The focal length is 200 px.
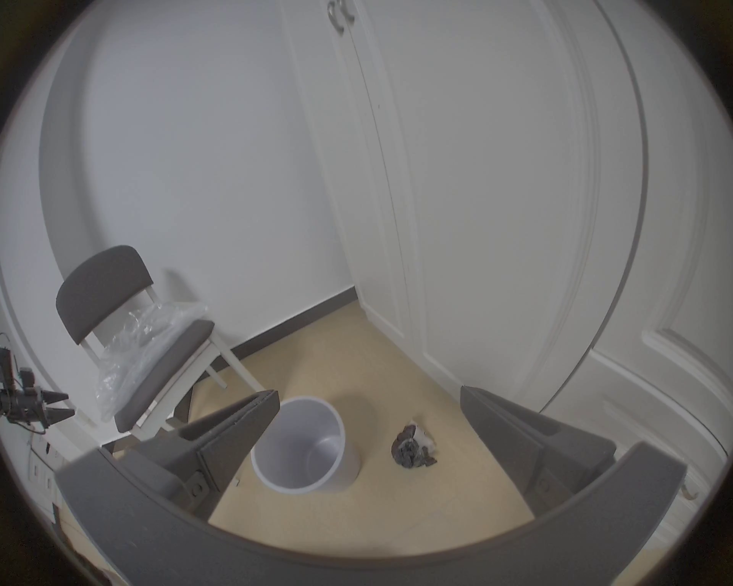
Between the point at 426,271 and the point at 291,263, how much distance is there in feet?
2.34

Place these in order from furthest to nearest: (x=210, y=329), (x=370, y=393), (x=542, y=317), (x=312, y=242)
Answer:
(x=312, y=242)
(x=370, y=393)
(x=210, y=329)
(x=542, y=317)

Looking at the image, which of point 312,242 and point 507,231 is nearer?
point 507,231

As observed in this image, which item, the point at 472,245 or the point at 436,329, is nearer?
the point at 472,245

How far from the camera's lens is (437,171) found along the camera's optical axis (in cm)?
26.3

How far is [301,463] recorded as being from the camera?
462 millimetres

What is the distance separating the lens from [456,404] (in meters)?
0.55

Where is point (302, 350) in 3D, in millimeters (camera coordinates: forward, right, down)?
(930, -313, 278)

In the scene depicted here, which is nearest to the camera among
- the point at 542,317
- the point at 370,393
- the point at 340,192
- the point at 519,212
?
the point at 519,212

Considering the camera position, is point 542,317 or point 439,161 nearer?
point 542,317

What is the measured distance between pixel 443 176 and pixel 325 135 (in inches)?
17.58

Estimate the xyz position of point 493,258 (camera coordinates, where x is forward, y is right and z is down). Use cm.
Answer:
(25.5, 18.6, -5.3)

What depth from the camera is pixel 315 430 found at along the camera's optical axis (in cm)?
50.8

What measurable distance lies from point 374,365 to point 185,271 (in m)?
0.92

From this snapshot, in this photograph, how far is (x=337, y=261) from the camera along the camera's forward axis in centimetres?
103.7

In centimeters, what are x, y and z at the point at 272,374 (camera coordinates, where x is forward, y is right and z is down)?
(82.9, -43.5, 37.6)

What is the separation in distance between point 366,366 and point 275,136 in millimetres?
1048

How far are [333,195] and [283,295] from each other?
56.0 cm

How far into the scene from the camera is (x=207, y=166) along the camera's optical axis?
0.57m

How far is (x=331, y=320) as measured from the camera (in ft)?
3.56

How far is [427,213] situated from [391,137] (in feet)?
0.52

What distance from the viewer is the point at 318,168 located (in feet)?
2.62

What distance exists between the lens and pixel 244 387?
789mm
